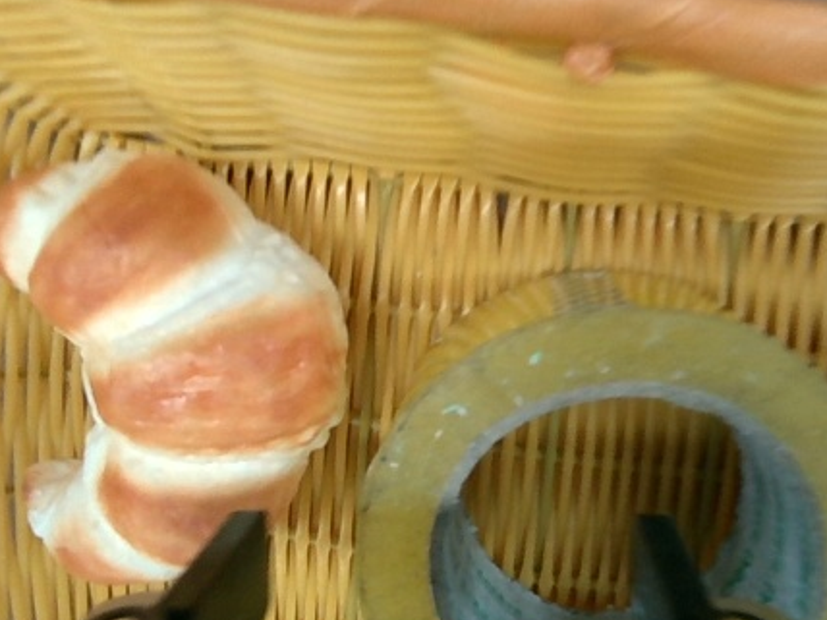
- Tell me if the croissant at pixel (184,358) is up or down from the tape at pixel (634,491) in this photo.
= up
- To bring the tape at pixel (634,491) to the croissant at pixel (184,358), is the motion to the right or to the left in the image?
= left
